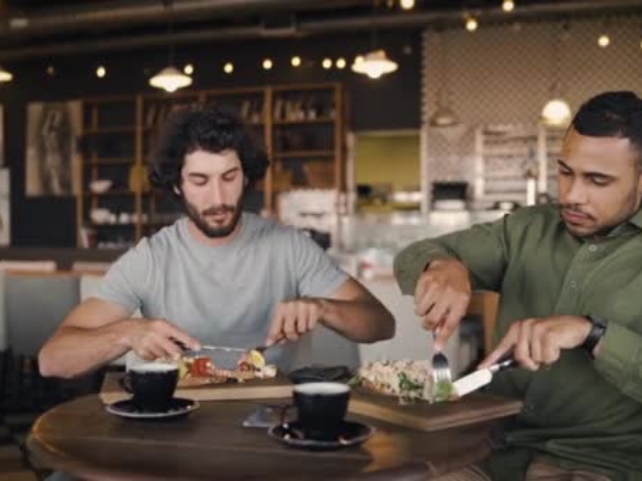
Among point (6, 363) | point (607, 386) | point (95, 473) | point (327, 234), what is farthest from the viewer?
point (327, 234)

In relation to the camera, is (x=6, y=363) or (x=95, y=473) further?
(x=6, y=363)

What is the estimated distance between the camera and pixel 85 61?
12.5 meters

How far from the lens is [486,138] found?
34.0 ft

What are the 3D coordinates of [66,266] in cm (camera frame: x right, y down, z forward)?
(-316, 32, 1114)

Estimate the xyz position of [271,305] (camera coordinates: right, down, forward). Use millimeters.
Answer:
(-145, 190, 2594)

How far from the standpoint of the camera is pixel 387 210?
35.8ft

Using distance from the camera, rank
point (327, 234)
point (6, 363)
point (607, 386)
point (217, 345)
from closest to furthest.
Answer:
point (607, 386)
point (217, 345)
point (6, 363)
point (327, 234)

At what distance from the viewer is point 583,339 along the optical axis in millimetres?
1714

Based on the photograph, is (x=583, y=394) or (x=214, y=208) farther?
(x=214, y=208)

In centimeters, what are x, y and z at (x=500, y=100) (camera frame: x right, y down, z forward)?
(209, -163, 1040)

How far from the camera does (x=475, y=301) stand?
500 cm

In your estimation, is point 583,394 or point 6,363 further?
point 6,363

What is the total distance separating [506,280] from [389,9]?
24.8 ft

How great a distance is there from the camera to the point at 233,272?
2.58 metres

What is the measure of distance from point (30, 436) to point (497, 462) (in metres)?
1.09

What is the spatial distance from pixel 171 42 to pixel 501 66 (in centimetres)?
385

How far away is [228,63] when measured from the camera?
11.5 meters

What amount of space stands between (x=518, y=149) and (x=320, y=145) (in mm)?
2389

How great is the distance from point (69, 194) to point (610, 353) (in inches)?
450

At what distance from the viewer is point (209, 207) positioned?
2.52m

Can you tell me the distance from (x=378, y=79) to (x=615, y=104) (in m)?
9.00

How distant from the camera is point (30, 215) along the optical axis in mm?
12724
